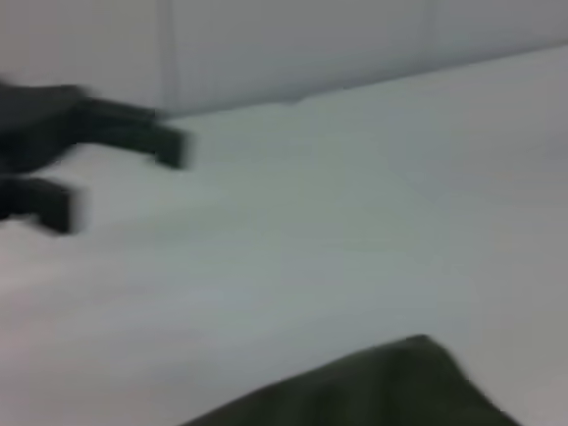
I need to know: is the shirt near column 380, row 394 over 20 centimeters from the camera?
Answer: Yes.
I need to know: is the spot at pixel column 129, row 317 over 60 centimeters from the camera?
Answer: No.
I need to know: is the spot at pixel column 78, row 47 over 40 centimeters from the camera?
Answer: Yes.
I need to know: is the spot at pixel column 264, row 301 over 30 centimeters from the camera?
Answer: Yes.
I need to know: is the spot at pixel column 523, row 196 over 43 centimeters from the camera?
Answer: Yes.
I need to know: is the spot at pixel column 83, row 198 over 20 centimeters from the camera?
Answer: Yes.
